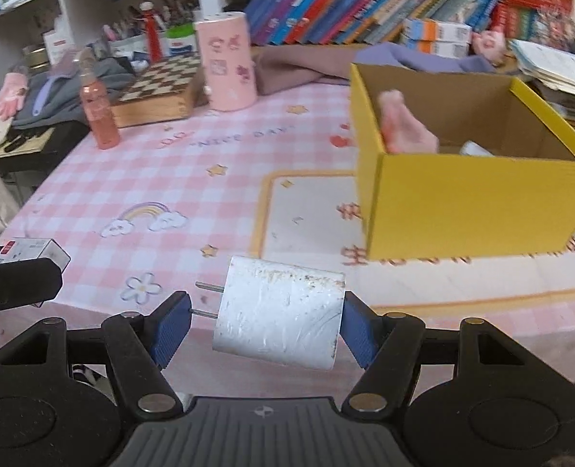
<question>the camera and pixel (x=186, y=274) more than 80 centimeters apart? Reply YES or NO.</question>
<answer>NO.</answer>
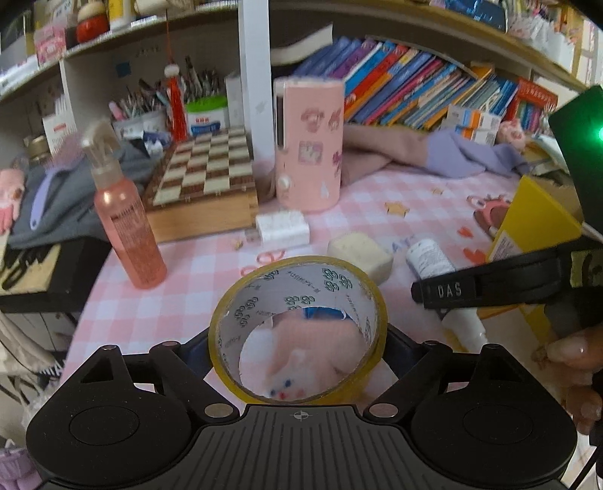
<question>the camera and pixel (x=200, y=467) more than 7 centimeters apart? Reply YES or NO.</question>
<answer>NO.</answer>
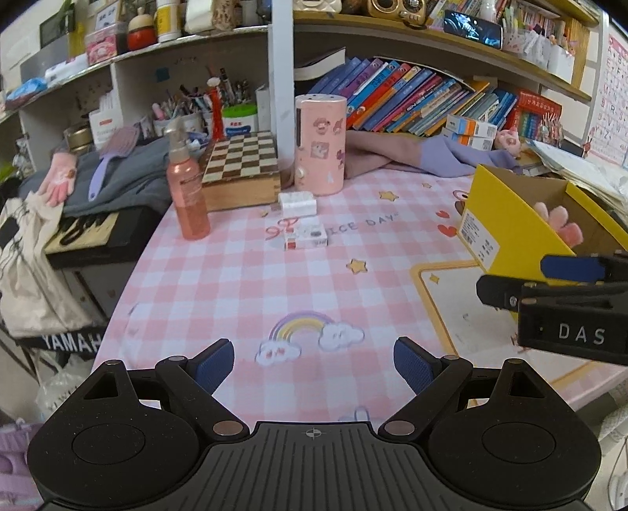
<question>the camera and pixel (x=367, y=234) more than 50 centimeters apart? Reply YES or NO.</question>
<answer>NO.</answer>
